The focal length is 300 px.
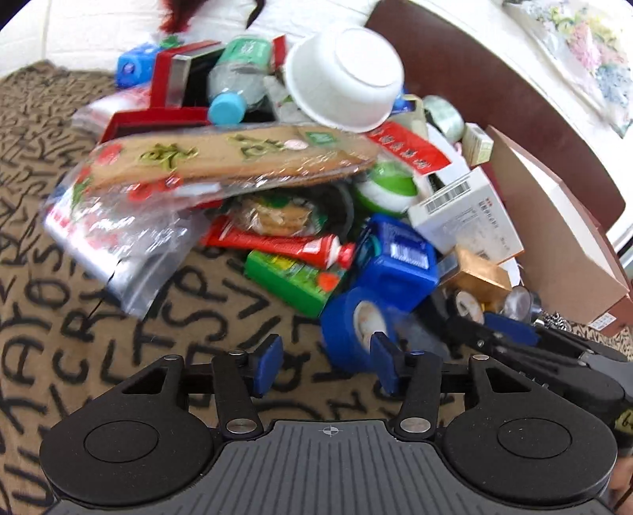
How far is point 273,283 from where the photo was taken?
204 mm

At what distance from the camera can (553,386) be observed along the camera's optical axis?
0.114 metres

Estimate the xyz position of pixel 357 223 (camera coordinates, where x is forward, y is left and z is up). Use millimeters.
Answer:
(238, -23, 37)

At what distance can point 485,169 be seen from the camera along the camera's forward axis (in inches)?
13.27

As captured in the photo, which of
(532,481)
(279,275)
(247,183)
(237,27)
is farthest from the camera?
(237,27)

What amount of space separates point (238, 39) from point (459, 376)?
1.243 ft

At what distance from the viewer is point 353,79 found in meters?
0.204

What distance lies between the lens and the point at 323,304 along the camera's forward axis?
0.651 feet

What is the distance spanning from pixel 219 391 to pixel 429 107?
0.455m

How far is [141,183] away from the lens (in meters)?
0.137

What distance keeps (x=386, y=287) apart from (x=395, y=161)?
0.101 metres

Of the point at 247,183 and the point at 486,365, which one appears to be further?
the point at 247,183

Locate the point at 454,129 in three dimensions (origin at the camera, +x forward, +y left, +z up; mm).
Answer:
(387, -194, 212)

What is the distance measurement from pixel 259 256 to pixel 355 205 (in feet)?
0.288

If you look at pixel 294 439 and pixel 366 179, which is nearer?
pixel 294 439

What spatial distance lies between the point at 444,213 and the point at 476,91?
38.2 centimetres

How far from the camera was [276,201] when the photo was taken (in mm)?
204

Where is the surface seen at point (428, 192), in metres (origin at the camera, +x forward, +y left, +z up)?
(0.218, -0.079, 0.060)

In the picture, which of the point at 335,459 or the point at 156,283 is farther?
the point at 156,283

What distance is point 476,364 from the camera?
0.284ft

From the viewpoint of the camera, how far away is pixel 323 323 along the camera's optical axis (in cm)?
19.5

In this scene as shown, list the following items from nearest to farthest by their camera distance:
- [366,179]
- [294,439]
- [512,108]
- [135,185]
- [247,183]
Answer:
[294,439] < [135,185] < [247,183] < [366,179] < [512,108]

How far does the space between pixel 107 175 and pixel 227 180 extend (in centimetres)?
7.8
